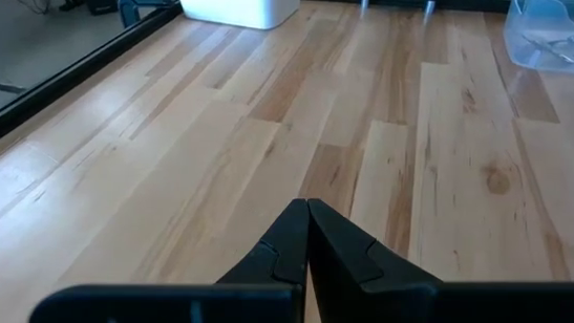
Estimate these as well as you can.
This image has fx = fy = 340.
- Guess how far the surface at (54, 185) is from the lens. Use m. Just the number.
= 0.296
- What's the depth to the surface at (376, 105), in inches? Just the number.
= 14.6
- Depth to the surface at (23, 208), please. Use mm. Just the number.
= 276
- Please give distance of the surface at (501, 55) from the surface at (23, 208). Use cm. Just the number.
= 55.8
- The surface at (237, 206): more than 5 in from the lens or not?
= Yes.
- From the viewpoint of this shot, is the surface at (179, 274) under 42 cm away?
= Yes.
